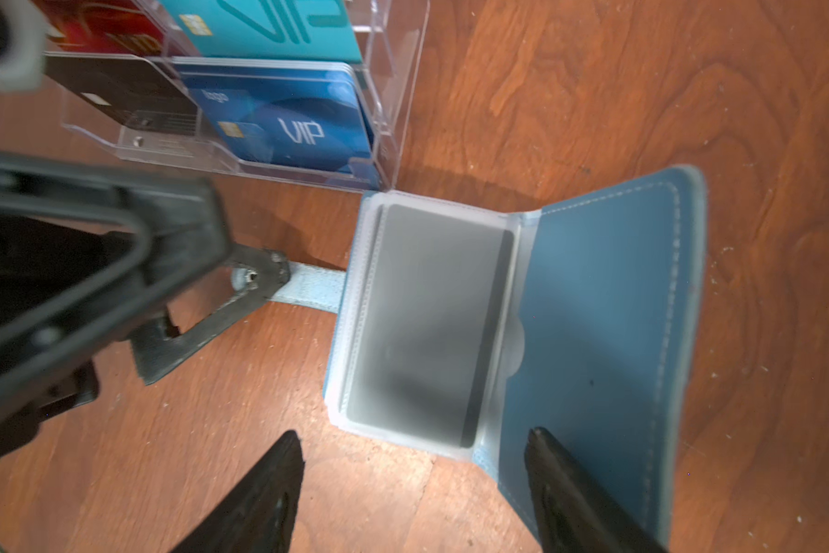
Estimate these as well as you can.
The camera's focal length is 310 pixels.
Q1. How distant is the slate-blue card holder seen at (x=603, y=311) from the gripper fingertips?
A) 0.032 meters
B) 0.015 meters
C) 0.138 meters
D) 0.066 meters
A1. D

Q2. Distance of the credit cards seen at (x=281, y=118) from the gripper fingertips?
A) 0.139 meters
B) 0.087 meters
C) 0.222 meters
A2. A

